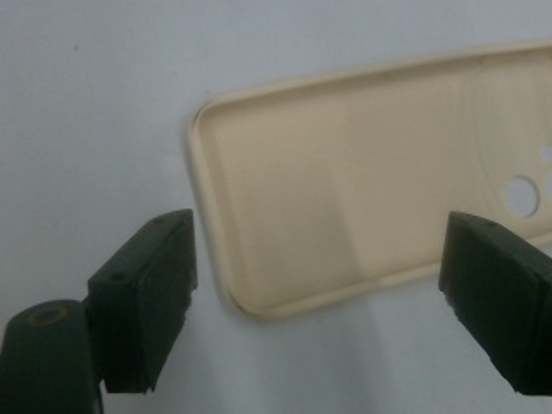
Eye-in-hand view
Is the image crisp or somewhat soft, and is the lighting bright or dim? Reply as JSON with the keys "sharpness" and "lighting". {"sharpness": "somewhat soft", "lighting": "dim"}
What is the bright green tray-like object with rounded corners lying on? It's beige, not green; a pale, plain surface.
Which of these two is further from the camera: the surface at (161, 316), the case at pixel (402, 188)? the case at pixel (402, 188)
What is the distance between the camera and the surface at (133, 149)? 138 millimetres
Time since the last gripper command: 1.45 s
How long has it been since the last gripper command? 1.45 s
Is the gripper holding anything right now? No, the gripper's fingers are open and nothing is gripped between them.
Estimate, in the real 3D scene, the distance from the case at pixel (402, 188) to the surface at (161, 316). 109 millimetres
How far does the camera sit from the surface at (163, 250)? 78 millimetres
